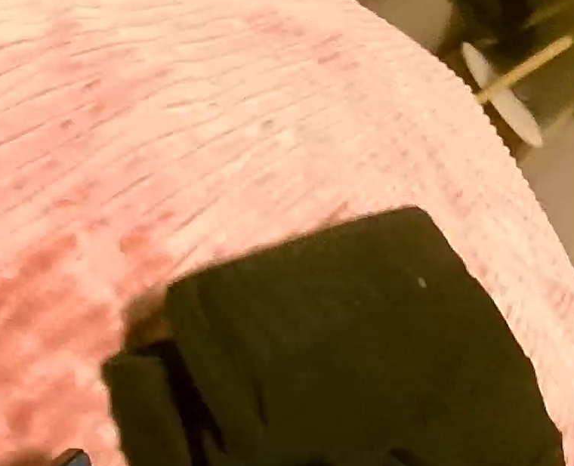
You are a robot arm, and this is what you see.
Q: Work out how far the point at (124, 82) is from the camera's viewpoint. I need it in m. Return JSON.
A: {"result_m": 0.268}
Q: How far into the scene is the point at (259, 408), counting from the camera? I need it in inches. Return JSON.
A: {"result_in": 7.0}
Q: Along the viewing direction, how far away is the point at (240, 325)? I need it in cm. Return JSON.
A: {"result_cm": 18.7}
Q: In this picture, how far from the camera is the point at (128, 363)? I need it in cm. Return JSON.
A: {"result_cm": 18.7}
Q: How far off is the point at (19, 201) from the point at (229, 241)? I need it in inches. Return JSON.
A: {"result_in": 3.9}
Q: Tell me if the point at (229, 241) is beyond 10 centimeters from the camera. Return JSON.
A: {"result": true}
